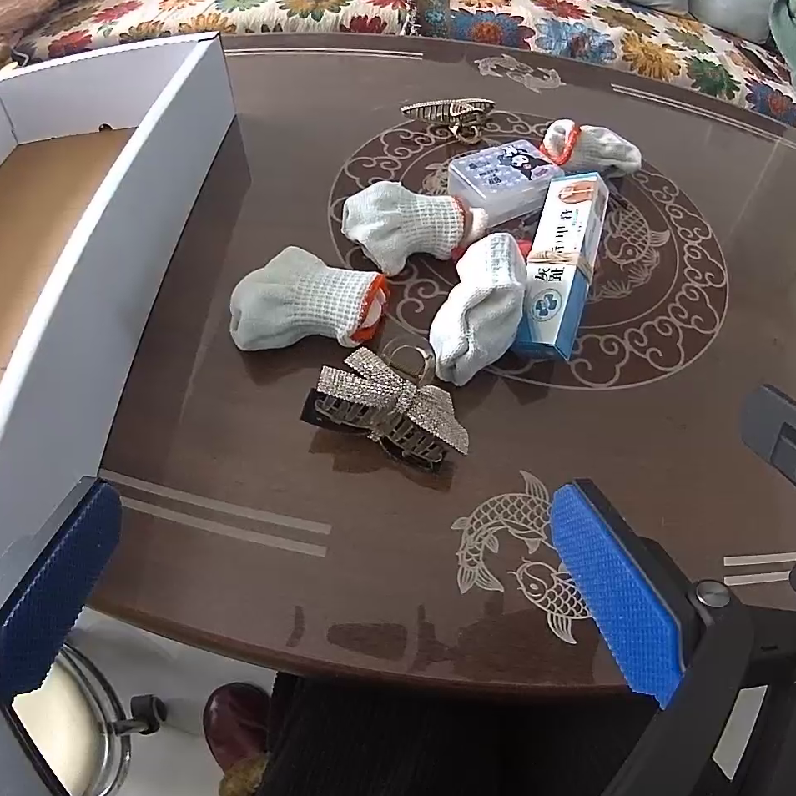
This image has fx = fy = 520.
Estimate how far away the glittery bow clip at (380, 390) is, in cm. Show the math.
Actual span ≈ 8.0 cm
Edges: (324, 367), (459, 423)
Apparent span = √((459 − 324)² + (423 − 367)²) = 146 px
Distance from the camera = focal length × actual span ÷ apparent span = 520 × 8.0 ÷ 146 = 28.5 cm
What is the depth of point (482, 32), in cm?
82.2
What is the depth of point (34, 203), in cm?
47.1
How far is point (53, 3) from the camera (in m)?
1.07
